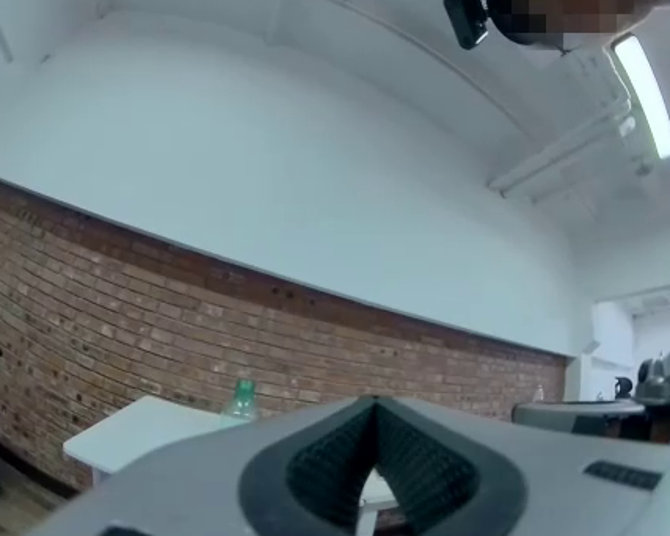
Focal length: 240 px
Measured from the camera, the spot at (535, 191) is 199.8 centimetres away.
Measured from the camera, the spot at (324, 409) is 9.2 centimetres away.
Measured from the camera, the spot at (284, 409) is 101.2 centimetres away.
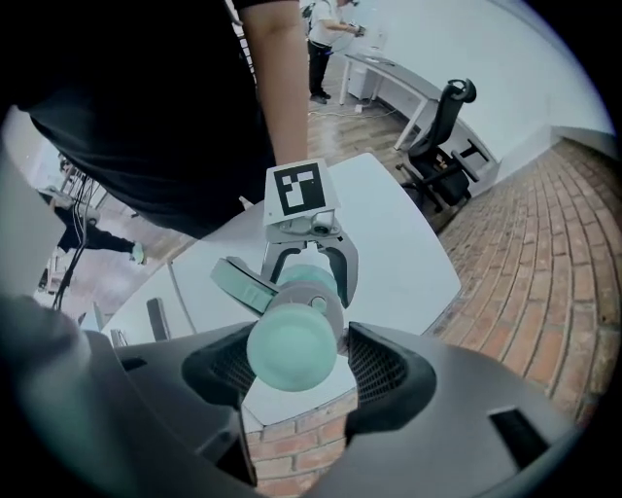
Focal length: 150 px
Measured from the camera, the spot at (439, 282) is 36.7 centimetres away.
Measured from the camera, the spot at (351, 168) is 45.1 centimetres away.
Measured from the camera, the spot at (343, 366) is 32.6 centimetres away.
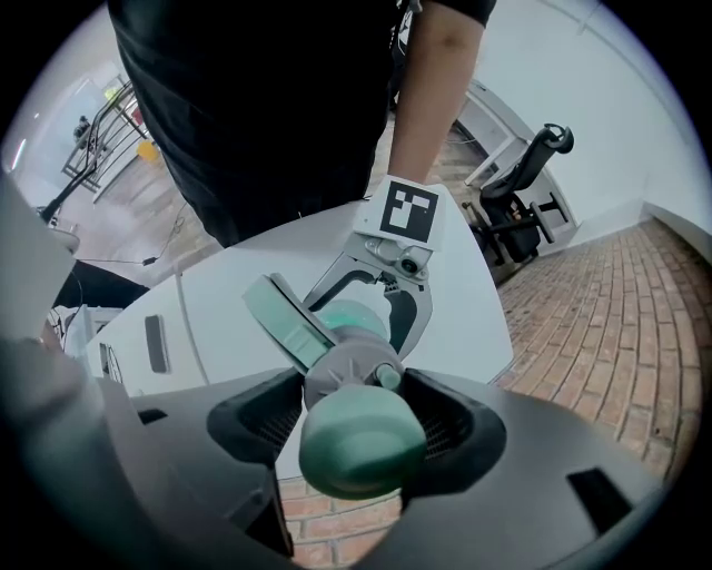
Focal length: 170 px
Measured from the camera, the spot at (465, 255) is 41.2 centimetres away.
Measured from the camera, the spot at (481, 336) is 38.1 centimetres away.
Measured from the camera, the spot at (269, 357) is 32.4 centimetres away.
